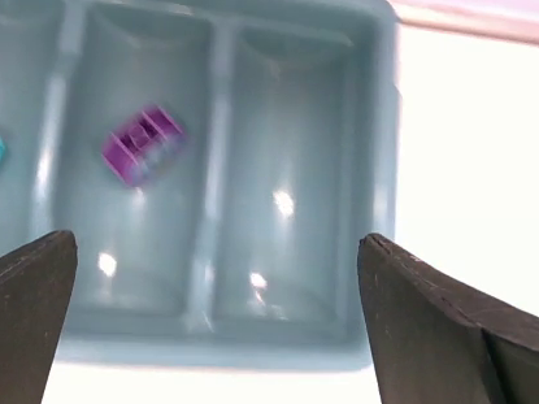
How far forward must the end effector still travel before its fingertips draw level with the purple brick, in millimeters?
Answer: 200mm
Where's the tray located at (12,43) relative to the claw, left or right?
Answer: left
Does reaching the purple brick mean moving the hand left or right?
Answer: left
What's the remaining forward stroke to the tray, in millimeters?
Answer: 284mm
